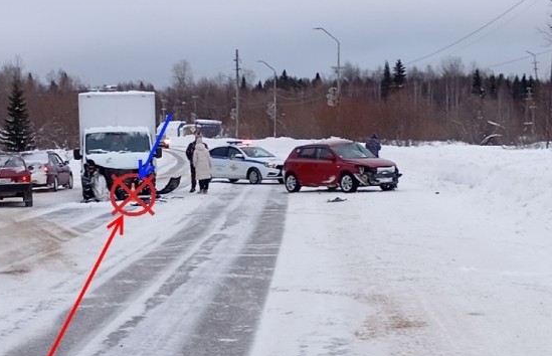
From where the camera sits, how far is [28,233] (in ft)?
63.9

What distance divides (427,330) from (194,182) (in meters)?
23.4

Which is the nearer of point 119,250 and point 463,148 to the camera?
point 119,250

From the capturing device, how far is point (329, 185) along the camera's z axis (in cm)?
3132

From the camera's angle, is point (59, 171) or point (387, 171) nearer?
point (387, 171)

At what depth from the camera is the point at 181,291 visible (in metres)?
11.7

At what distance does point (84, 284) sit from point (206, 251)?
146 inches

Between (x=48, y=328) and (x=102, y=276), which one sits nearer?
(x=48, y=328)

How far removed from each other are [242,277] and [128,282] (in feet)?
5.06

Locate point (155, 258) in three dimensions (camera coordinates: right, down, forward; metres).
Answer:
(-1.88, 1.26, 14.88)

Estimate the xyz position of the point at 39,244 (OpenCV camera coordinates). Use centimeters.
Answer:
(-428, 121, 1725)

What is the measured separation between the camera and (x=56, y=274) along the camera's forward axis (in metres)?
13.4

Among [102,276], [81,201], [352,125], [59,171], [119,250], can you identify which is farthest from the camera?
[352,125]

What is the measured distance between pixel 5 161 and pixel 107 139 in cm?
361

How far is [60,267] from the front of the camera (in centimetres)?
1411

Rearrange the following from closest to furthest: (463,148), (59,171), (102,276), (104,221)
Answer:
(102,276), (104,221), (59,171), (463,148)

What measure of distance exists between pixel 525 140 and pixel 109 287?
50.8 m

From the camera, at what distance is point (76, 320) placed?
9885 millimetres

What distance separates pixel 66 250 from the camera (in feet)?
53.3

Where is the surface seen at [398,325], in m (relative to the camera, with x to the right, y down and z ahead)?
(1.21, 1.45, 9.49)

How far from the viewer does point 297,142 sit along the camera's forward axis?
71.9 metres

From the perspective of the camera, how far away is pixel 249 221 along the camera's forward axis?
70.7 ft

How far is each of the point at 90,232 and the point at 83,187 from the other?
9551 millimetres
